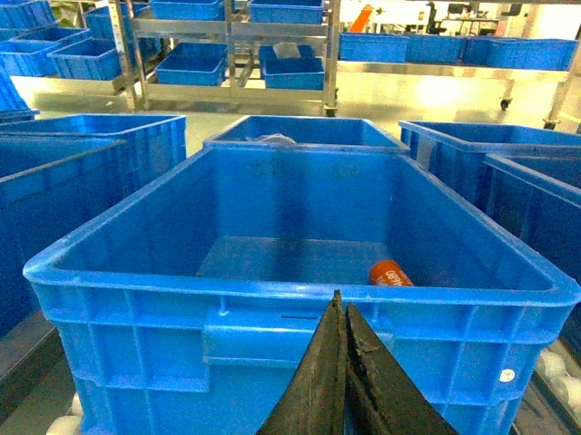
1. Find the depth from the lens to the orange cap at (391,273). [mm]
Roughly 463 mm from the viewpoint.
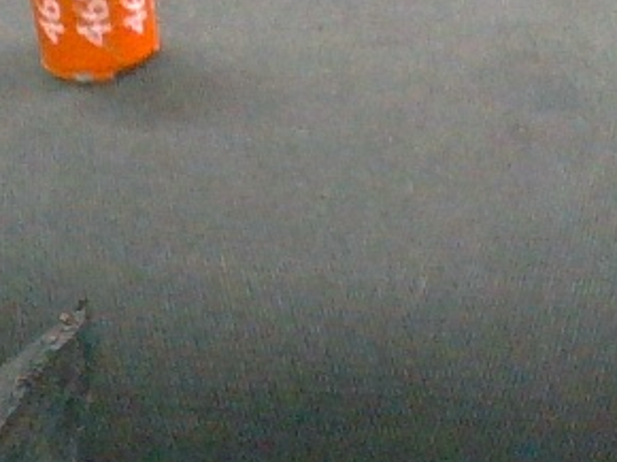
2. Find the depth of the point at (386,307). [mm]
Roughly 236 mm from the viewpoint.
